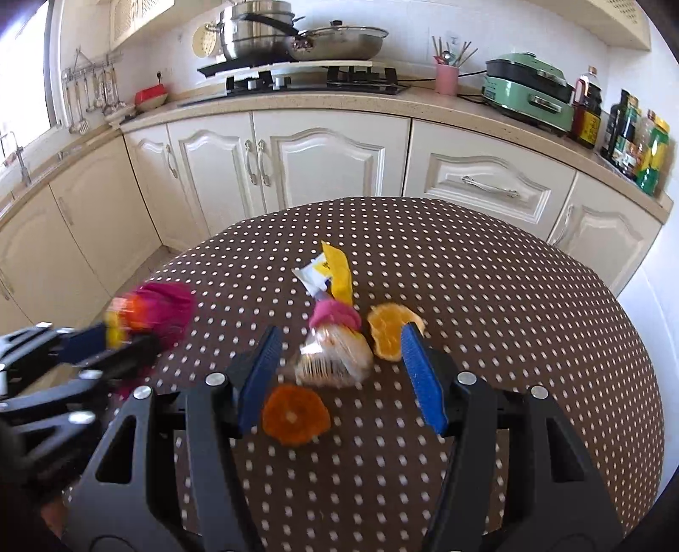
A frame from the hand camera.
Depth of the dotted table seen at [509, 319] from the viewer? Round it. 17 cm.
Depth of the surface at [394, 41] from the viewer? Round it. 72 cm.
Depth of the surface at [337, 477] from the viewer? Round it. 10 cm.
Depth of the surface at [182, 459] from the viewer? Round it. 10 cm.
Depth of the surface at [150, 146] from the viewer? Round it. 77 cm.
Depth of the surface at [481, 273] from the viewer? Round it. 21 cm.
